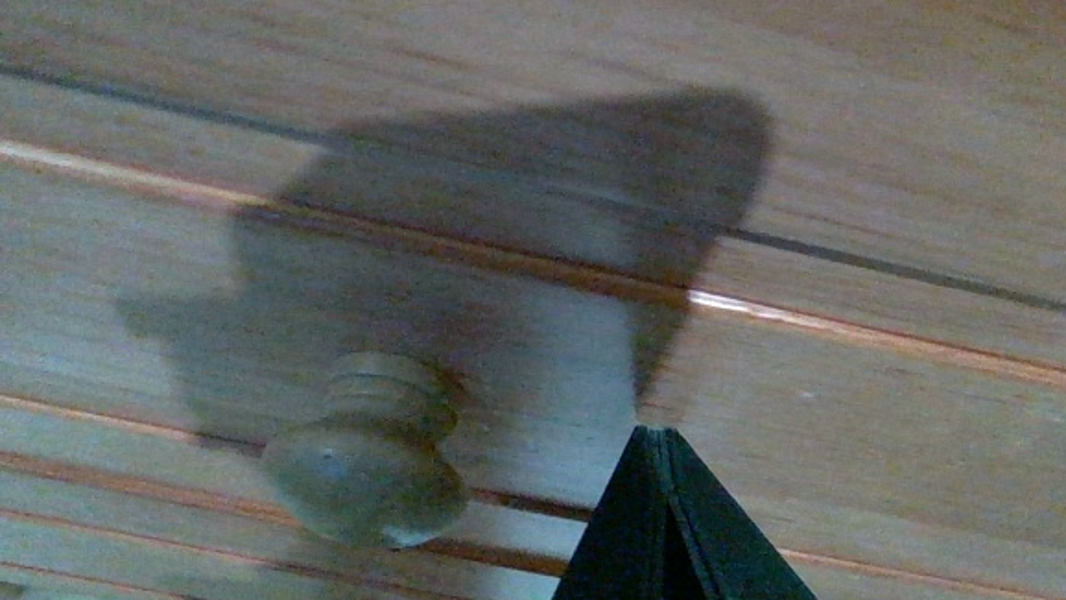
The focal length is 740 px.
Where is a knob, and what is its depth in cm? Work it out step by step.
Location: (362, 475)
Opposite edges: (318, 532), (445, 384)
Span in pixels = sqrt((445 - 318)**2 + (532 - 384)**2) = 195 px
True span ~ 2.3 cm
Distance from the camera = focal length * true span / span in pixels = 740 * 2.3 / 195 = 8.7 cm
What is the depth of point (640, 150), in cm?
6.4
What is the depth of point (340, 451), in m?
0.082
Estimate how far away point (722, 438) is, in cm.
9.9
